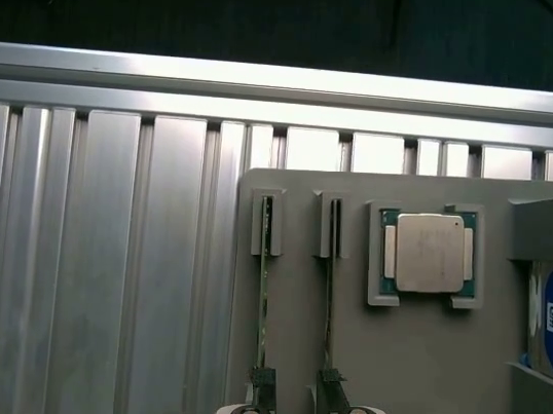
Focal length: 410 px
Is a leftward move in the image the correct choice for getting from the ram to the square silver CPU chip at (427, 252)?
No.
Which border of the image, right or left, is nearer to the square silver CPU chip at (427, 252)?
Right.
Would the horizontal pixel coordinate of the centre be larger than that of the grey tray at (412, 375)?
No.
